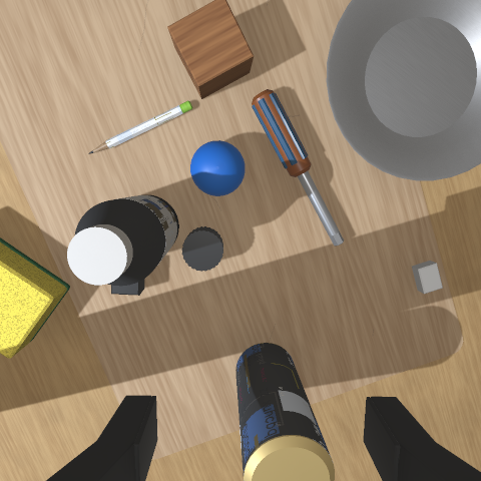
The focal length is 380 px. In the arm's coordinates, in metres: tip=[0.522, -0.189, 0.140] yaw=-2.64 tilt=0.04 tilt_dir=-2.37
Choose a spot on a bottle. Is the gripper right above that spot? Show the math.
Bottle: pixel (122, 239)
Spot straight below the gripper: (238, 279)
Error right in the picture ≈ -0.065 m
Error up in the picture ≈ 0.055 m
Picture right, in the arm's axes = (cos(yaw), sin(yaw)) = (cos(-2.64), sin(-2.64)) = (-0.877, -0.481)
Picture up, in the arm's axes = (-sin(yaw), cos(yaw)) = (0.481, -0.877)
Move = error right · picture right + error up · picture up = -0.065 · (-0.877, -0.481) + 0.055 · (0.481, -0.877) = (0.083, -0.017) m
New position = tip + move = (0.522, -0.189) + (0.083, -0.017) = (0.605, -0.206) m
Distance to move = √(0.083² + (-0.017)²) = 0.085 m
Lined up (within 0.02 m)? 0.085 ≥ 0.02, so no
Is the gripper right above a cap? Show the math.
Cap: pixel (202, 249)
Spot straight below the gripper: (238, 279)
Error right in the picture ≈ -0.029 m
Error up in the picture ≈ 0.032 m
Picture right, in the arm's axes = (cos(yaw), sin(yaw)) = (cos(-2.64), sin(-2.64)) = (-0.877, -0.481)
Picture up, in the arm's axes = (-sin(yaw), cos(yaw)) = (0.481, -0.877)
Move = error right · picture right + error up · picture up = -0.029 · (-0.877, -0.481) + 0.032 · (0.481, -0.877) = (0.041, -0.014) m
New position = tip + move = (0.522, -0.189) + (0.041, -0.014) = (0.563, -0.203) m
Distance to move = √(0.041² + (-0.014)²) = 0.043 m
Lined up (within 0.02 m)? 0.043 ≥ 0.02, so no
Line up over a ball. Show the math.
Ball: pixel (217, 168)
Spot straight below the gripper: (238, 279)
Error right in the picture ≈ -0.017 m
Error up in the picture ≈ 0.095 m
Picture right, in the arm's axes = (cos(yaw), sin(yaw)) = (cos(-2.64), sin(-2.64)) = (-0.877, -0.481)
Picture up, in the arm's axes = (-sin(yaw), cos(yaw)) = (0.481, -0.877)
Move = error right · picture right + error up · picture up = -0.017 · (-0.877, -0.481) + 0.095 · (0.481, -0.877) = (0.061, -0.075) m
New position = tip + move = (0.522, -0.189) + (0.061, -0.075) = (0.583, -0.264) m
Distance to move = √(0.061² + (-0.075)²) = 0.097 m
Already lined up (within 0.02 m)? 0.097 ≥ 0.02, so no
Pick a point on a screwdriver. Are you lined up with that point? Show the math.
Screwdriver: pixel (292, 154)
Spot straight below the gripper: (238, 279)
Error right in the picture ≈ 0.040 m
Error up in the picture ≈ 0.107 m
Picture right, in the arm's axes = (cos(yaw), sin(yaw)) = (cos(-2.64), sin(-2.64)) = (-0.877, -0.481)
Picture up, in the arm's axes = (-sin(yaw), cos(yaw)) = (0.481, -0.877)
Move = error right · picture right + error up · picture up = 0.040 · (-0.877, -0.481) + 0.107 · (0.481, -0.877) = (0.016, -0.113) m
New position = tip + move = (0.522, -0.189) + (0.016, -0.113) = (0.538, -0.302) m
Distance to move = √(0.016² + (-0.113)²) = 0.114 m
Lined up (within 0.02 m)? 0.114 ≥ 0.02, so no
